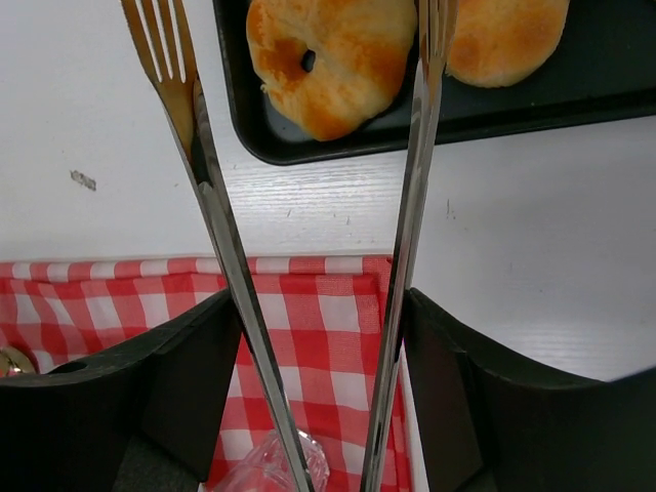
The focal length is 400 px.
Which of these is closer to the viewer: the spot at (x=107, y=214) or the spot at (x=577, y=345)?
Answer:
The spot at (x=577, y=345) is closer to the camera.
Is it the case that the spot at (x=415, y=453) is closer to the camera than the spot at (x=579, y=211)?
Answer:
no
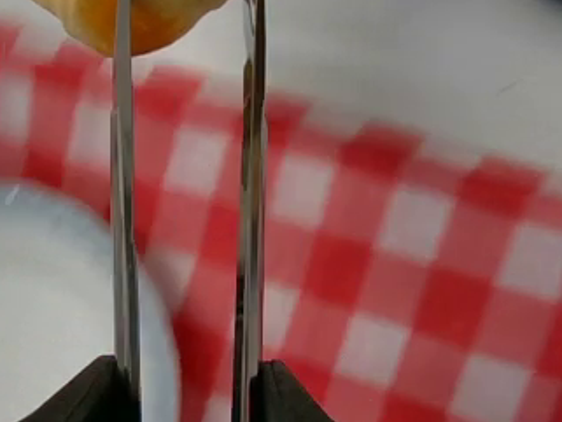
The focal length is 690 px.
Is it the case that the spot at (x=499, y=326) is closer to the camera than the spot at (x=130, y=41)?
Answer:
no
